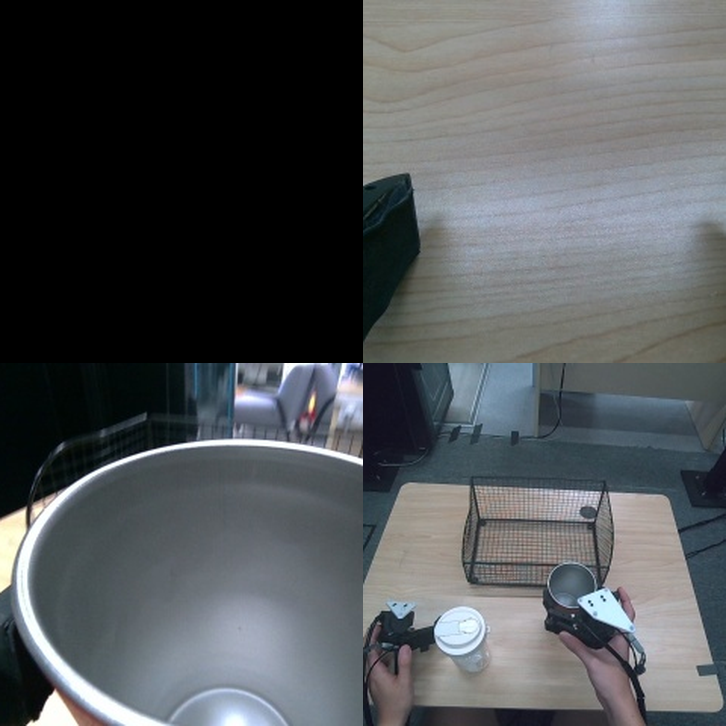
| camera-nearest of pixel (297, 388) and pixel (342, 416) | Pixel (342, 416) |
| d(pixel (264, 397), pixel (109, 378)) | 7.4 ft |
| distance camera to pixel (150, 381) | 4.4 ft |
